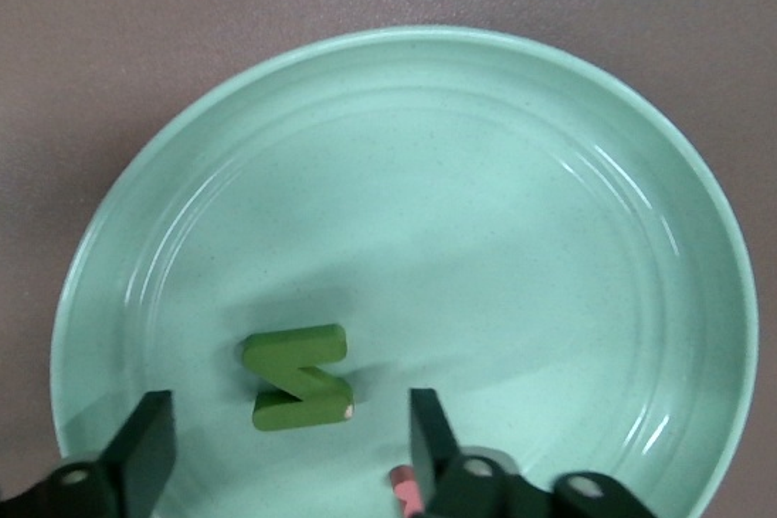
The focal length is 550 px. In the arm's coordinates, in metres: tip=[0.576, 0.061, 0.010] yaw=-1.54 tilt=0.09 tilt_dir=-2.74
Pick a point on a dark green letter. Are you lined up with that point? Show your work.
Dark green letter: pixel (299, 378)
Where the gripper would land: (290, 402)
Error right in the image ≈ 0.003 m
Error up in the image ≈ 0.008 m
Image right, in the arm's axes = (cos(yaw), sin(yaw)) = (cos(-1.54), sin(-1.54)) = (0.031, -1.000)
Image up, in the arm's axes = (-sin(yaw), cos(yaw)) = (1.000, 0.031)
Move = error right × image right + error up × image up = 0.003 × (0.031, -1.000) + 0.008 × (1.000, 0.031) = (0.008, -0.003) m
New position = tip + move = (0.576, 0.061) + (0.008, -0.003) = (0.584, 0.058) m
Distance to move = √(0.008² + (-0.003)²) = 0.009 m
Lined up (within 0.02 m)? 0.009 < 0.02, so yes
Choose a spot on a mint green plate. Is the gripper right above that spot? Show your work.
Mint green plate: pixel (662, 224)
Where the gripper would land: (290, 402)
Error right in the image ≈ 0.109 m
Error up in the image ≈ 0.055 m
Image right, in the arm's axes = (cos(yaw), sin(yaw)) = (cos(-1.54), sin(-1.54)) = (0.031, -1.000)
Image up, in the arm's axes = (-sin(yaw), cos(yaw)) = (1.000, 0.031)
Move = error right × image right + error up × image up = 0.109 × (0.031, -1.000) + 0.055 × (1.000, 0.031) = (0.058, -0.107) m
New position = tip + move = (0.576, 0.061) + (0.058, -0.107) = (0.634, -0.046) m
Distance to move = √(0.058² + (-0.107)²) = 0.122 m
Lined up (within 0.02 m)? 0.122 ≥ 0.02, so no
